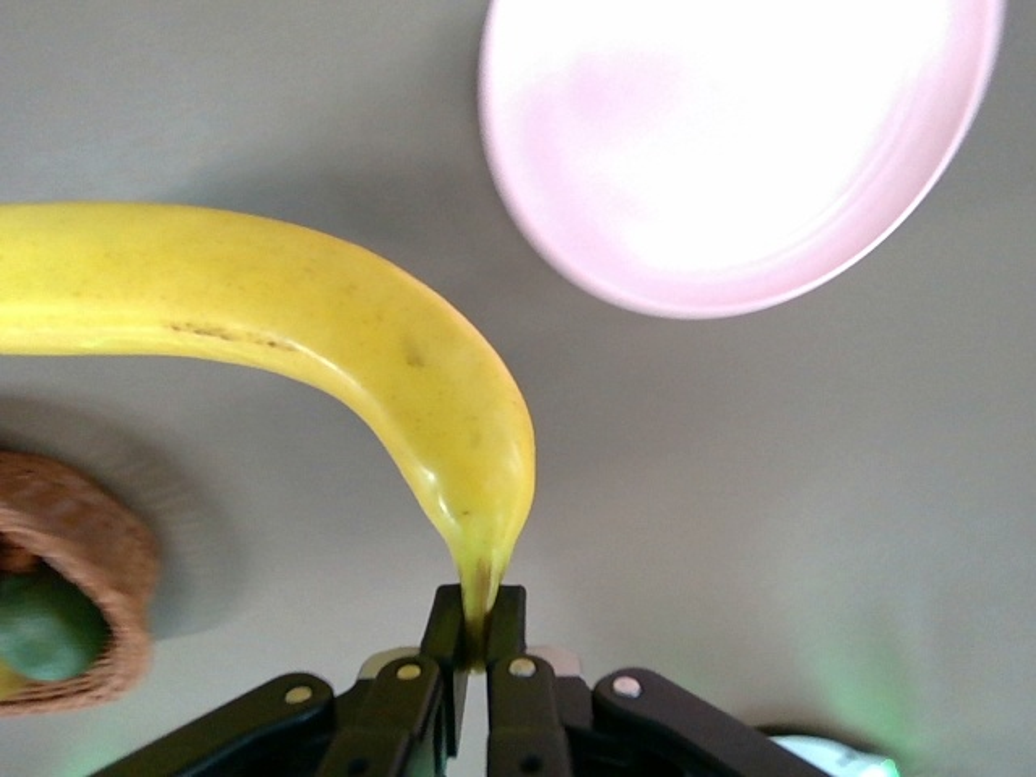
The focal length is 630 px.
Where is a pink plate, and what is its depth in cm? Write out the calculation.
Location: (700, 157)
Edge pixels: (489, 158), (949, 158)
Size in pixels = 949 - 489 = 460 px
Actual size ≈ 19.3 cm
Depth = focal length × actual size / size in pixels = 630 × 19.3 / 460 = 26.4 cm
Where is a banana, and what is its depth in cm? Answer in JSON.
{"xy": [114, 279], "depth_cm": 13.3}
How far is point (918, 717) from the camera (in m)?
0.513
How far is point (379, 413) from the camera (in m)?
0.138
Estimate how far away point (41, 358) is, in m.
0.385
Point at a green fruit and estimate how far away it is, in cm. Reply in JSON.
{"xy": [52, 627], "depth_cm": 43.0}
